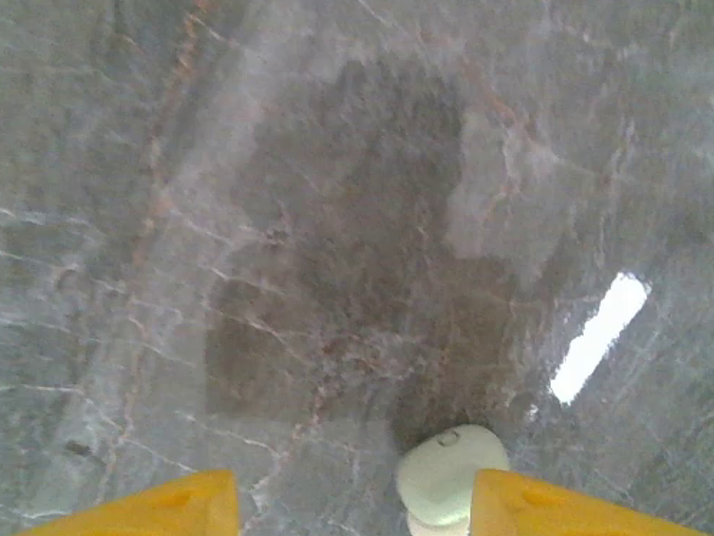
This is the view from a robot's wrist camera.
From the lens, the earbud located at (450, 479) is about 10.1 centimetres away.
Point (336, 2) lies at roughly 9.5 centimetres from the camera.
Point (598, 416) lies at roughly 11.0 centimetres from the camera.
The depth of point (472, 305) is 10.6 centimetres.
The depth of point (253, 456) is 11.5 centimetres.
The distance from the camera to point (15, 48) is 9.8 centimetres.
